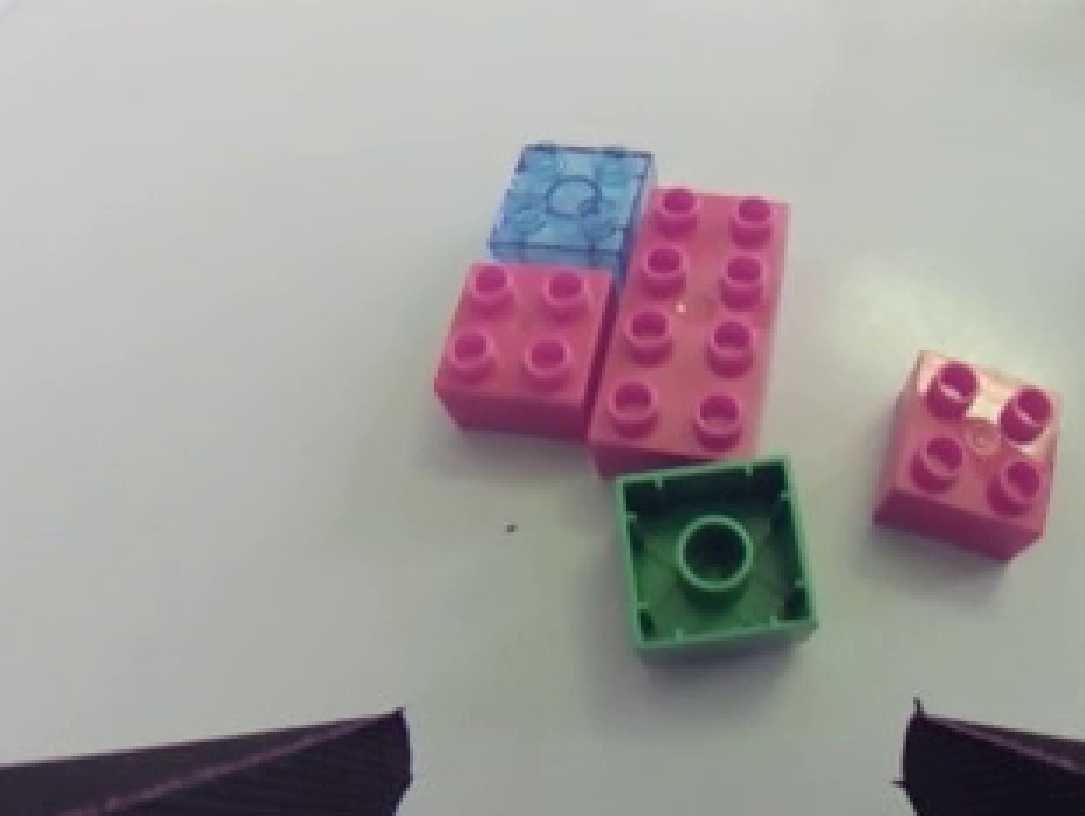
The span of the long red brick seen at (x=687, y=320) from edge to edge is 1.2 inches.
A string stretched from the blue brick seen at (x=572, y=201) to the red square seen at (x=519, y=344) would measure 1.5 inches.
